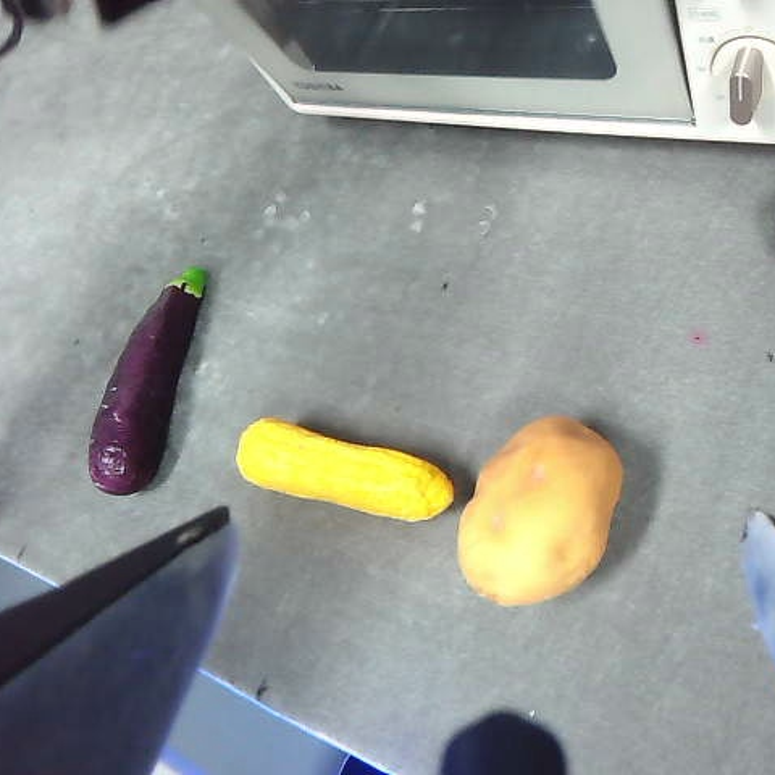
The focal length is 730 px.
Going by the image alone, is the potato near (535, 523) on the right or the left of the purple eggplant near (133, 418)?
=> right
In the robot's view, is the potato near (535, 523) wider than 37 millimeters? True or false?
=> true
Would the yellow corn cob near (288, 459) be too wide to fit between fingers spread 53 millimeters apart? True or false?
=> false
Looking at the picture, would you say the potato near (535, 523) is left or right of the yellow corn cob near (288, 459)?
=> right
depth relative to the camera, the purple eggplant near (133, 418) vs the potato near (535, 523): farther or closer?
=> farther
